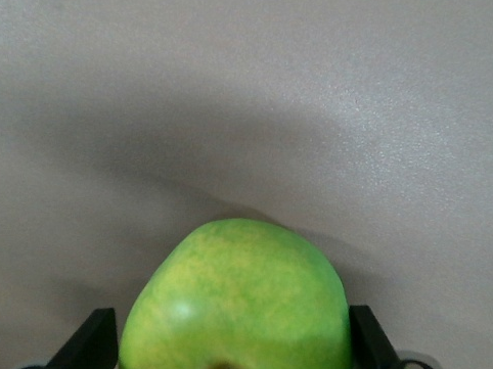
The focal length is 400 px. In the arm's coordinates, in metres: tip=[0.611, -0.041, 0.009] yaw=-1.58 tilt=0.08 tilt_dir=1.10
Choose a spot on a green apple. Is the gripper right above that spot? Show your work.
Green apple: pixel (237, 327)
Going straight down, the gripper lands at: (233, 314)
Offset right in the image ≈ 0.008 m
Offset up in the image ≈ 0.018 m (measured parallel to the ground, though from here the point appears below the landing spot)
Image right, in the arm's axes = (cos(yaw), sin(yaw)) = (cos(-1.58), sin(-1.58)) = (-0.009, -1.000)
Image up, in the arm's axes = (-sin(yaw), cos(yaw)) = (1.000, -0.009)
Move = offset right · image right + offset up · image up = 0.008 · (-0.009, -1.000) + 0.018 · (1.000, -0.009) = (0.018, -0.008) m
Target = tip + move = (0.611, -0.041) + (0.018, -0.008) = (0.629, -0.049) m
Distance to move = √(0.018² + (-0.008)²) = 0.01970 m
Lined up (within 0.02 m)? 0.01970 < 0.02, so yes
